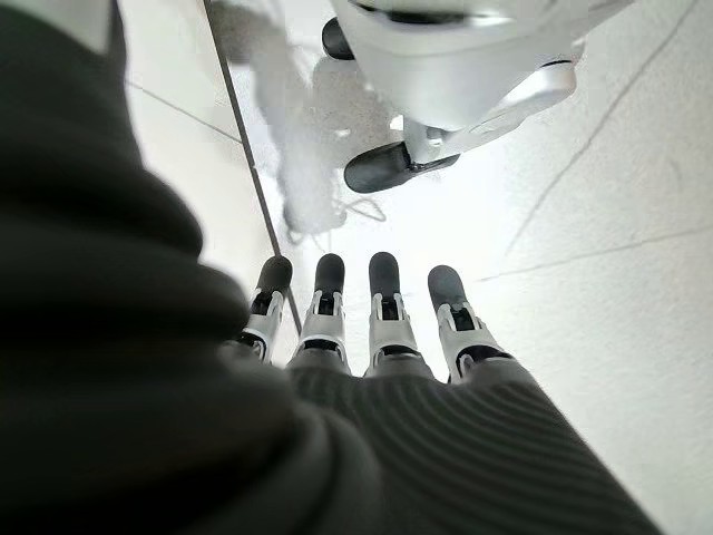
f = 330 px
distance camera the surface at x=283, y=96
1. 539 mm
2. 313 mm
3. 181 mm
1
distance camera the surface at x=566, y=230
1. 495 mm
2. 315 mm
1
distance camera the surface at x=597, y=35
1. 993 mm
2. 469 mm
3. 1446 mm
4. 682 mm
2
